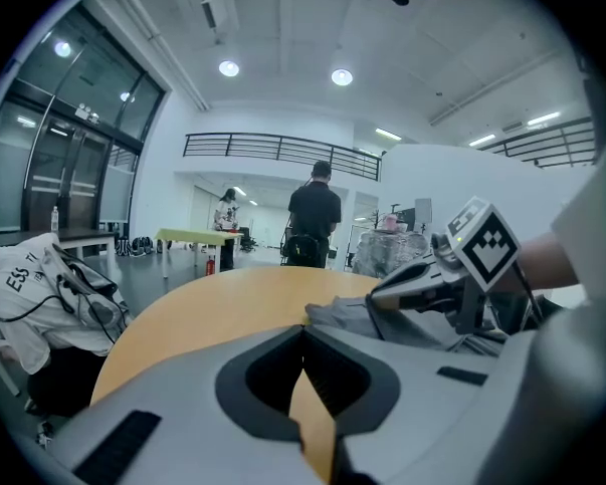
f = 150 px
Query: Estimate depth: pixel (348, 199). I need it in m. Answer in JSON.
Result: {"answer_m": 4.10}
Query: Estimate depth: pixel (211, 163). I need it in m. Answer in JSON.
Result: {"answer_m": 3.74}
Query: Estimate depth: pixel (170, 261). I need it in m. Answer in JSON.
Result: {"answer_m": 2.68}
